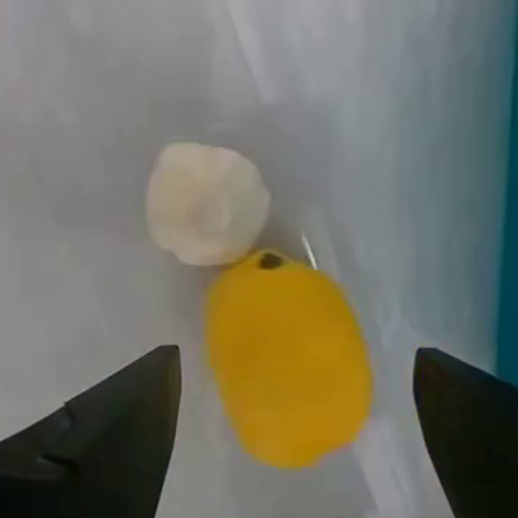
[request] If the arm picks up objects in order from the left of the image to the right, which does it grab first, the yellow fruit at [287, 360] or the garlic bulb?
[A] the garlic bulb [B] the yellow fruit
[reply] [A] the garlic bulb
[request] Picture a shutter sliding up over the image from the bottom. Which gets covered first: the yellow fruit at [287, 360] or the garlic bulb?
[A] the garlic bulb [B] the yellow fruit
[reply] [B] the yellow fruit
[request] Is the yellow fruit at [287, 360]'s pixel column index in the image higher than the garlic bulb's?
[A] yes [B] no
[reply] [A] yes
[request] Scanning the photo bottom row first and moving up, which gets encountered later, the yellow fruit at [287, 360] or the garlic bulb?
[A] the yellow fruit [B] the garlic bulb
[reply] [B] the garlic bulb
